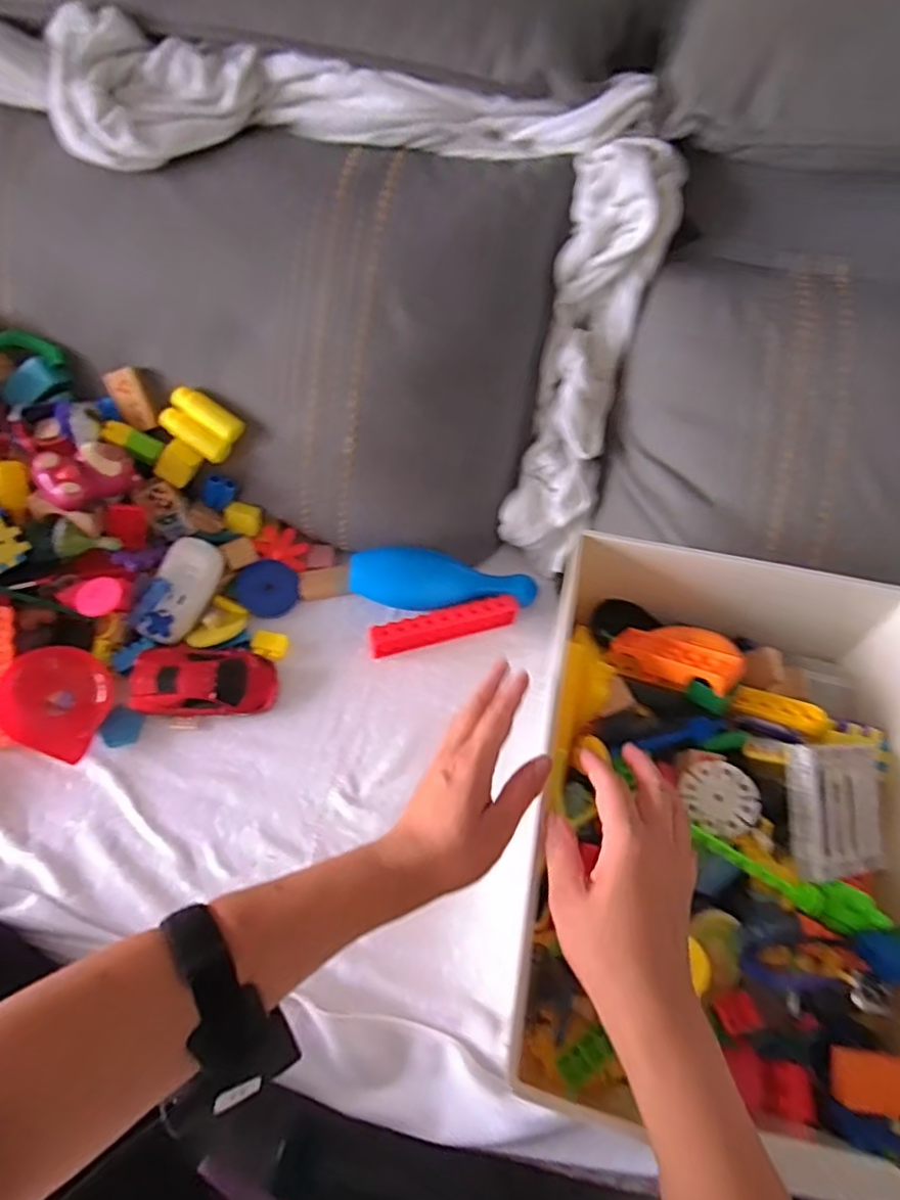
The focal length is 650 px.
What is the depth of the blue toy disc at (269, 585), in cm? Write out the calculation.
Edge pixels: (229, 588), (299, 588)
True span ≈ 7.5 cm
Span in the image = 299 - 229 = 70 px
Distance from the camera = focal length · true span / span in the image = 650 · 7.5 / 70 = 69.6 cm
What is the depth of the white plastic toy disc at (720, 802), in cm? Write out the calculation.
Edge pixels: (720, 755), (720, 838)
True span ≈ 6.1 cm
Span in the image = 838 - 755 = 83 px
Distance from the camera = focal length · true span / span in the image = 650 · 6.1 / 83 = 47.8 cm
